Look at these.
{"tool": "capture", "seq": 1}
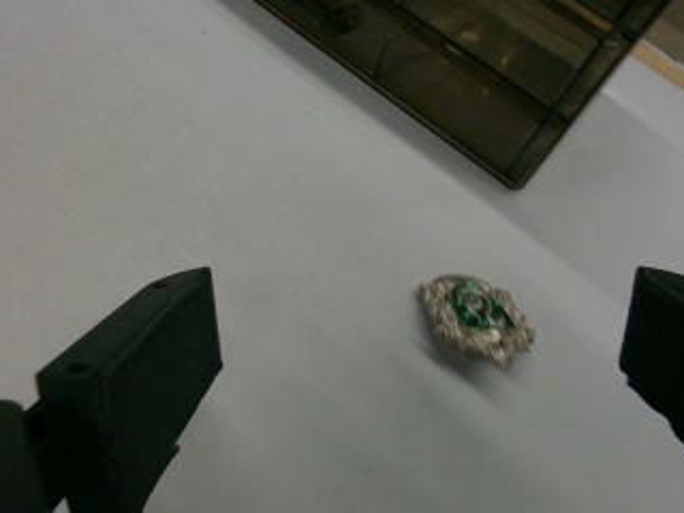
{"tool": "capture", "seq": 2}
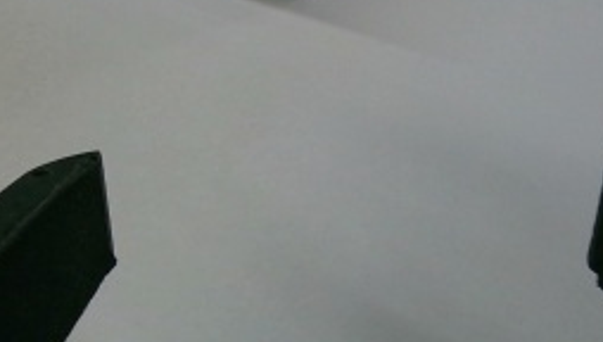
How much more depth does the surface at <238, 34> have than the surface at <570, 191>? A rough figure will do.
About 0.06 meters.
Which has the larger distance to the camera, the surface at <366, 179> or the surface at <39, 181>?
The surface at <366, 179>.
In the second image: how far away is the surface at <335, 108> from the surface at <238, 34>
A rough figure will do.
About 0.07 meters.
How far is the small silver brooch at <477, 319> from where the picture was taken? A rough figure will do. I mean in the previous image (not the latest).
About 0.14 meters.
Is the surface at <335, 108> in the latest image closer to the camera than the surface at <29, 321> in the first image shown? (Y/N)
N.
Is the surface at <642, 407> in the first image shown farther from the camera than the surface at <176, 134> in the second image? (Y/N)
N.
